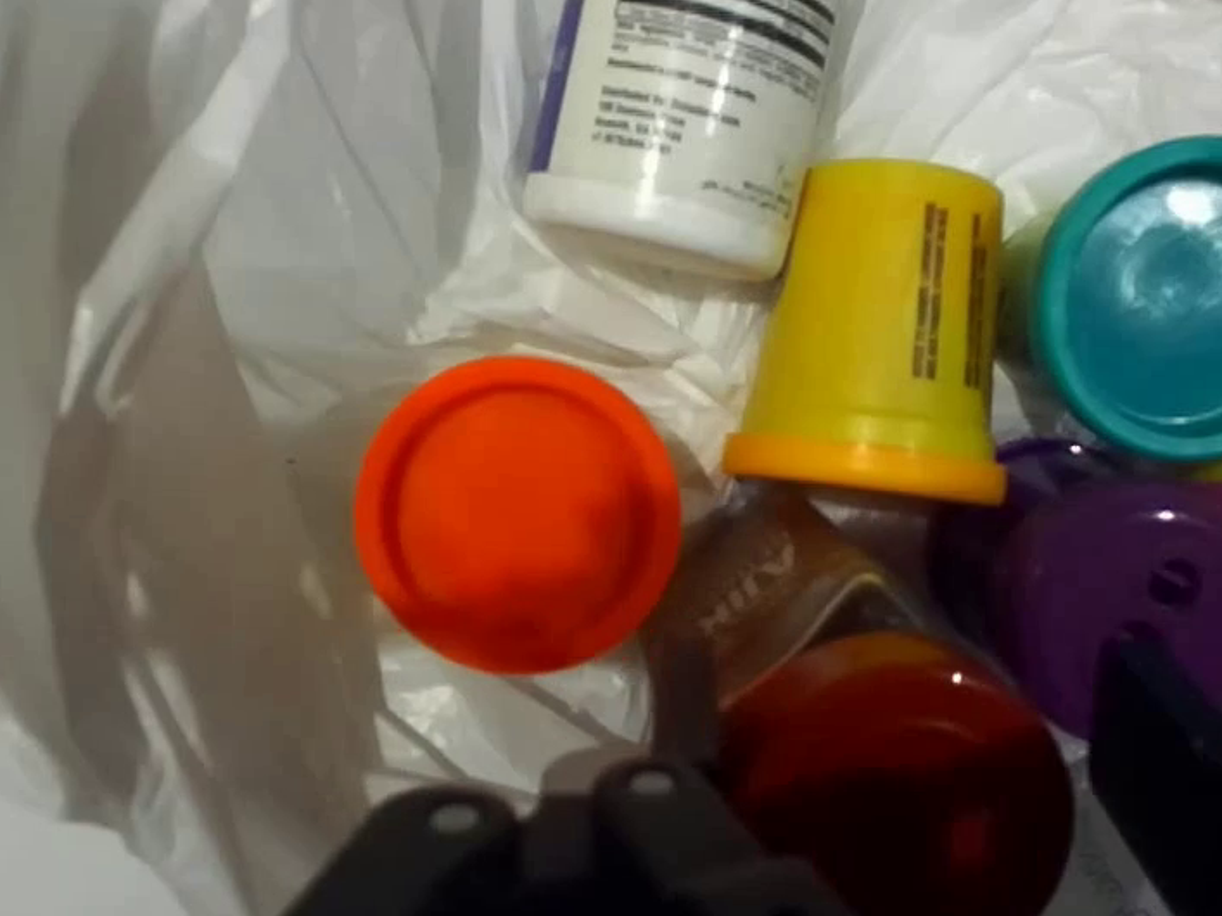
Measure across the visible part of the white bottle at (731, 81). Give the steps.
True size ≈ 4.4 cm
Opposite edges: (558, 43), (826, 102)
Apparent size = √((826 - 558)² + (102 - 43)²) = 274 px
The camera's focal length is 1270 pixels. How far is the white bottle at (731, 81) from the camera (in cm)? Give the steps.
Depth = focal length × true size / apparent size = 1270 × 4.4 / 274 = 20.4 cm
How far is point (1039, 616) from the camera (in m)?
0.207
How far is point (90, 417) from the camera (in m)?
0.148
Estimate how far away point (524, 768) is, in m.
0.237
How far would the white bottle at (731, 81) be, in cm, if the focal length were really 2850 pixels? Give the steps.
Depth = focal length × true size / apparent size = 2850 × 4.4 / 274 = 45.8 cm
